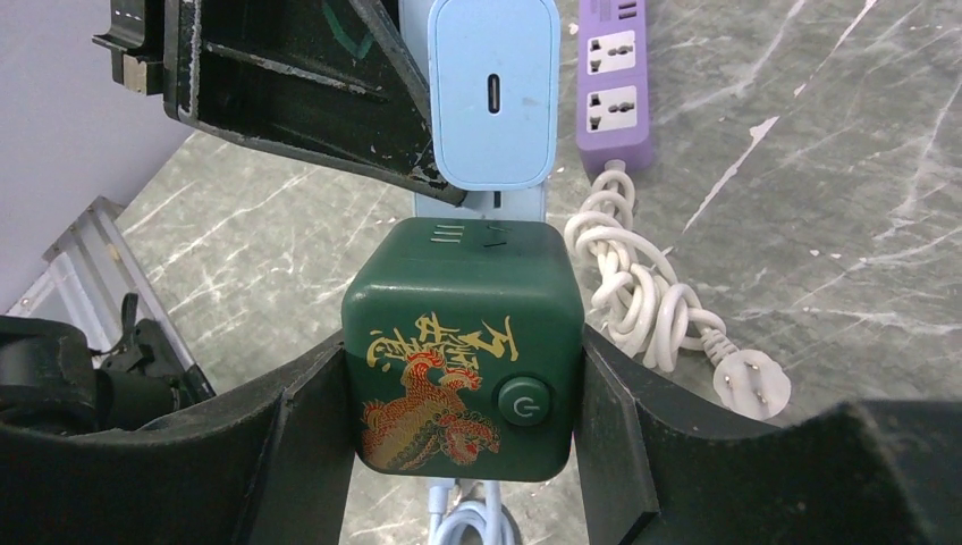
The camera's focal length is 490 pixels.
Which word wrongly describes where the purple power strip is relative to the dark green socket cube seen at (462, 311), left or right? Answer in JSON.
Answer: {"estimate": "left"}
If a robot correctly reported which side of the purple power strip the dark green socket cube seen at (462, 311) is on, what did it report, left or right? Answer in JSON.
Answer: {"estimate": "left"}
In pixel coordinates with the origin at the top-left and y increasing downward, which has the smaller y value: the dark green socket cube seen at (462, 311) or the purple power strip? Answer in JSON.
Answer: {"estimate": "the purple power strip"}
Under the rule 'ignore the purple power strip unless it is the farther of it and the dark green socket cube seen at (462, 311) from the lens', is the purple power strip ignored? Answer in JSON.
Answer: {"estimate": "no"}
